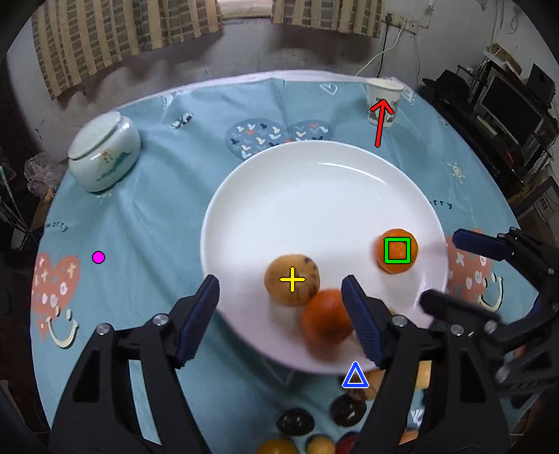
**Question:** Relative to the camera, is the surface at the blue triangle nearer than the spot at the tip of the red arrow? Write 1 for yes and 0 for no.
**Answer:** 1

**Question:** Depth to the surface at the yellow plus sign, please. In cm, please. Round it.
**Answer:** Roughly 16 centimetres.

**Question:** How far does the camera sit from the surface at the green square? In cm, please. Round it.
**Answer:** Roughly 18 centimetres.

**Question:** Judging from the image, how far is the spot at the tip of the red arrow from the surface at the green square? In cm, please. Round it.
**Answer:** Roughly 27 centimetres.

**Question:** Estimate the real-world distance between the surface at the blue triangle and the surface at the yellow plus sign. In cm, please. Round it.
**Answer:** Roughly 10 centimetres.

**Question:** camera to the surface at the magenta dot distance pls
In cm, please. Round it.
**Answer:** Roughly 19 centimetres.

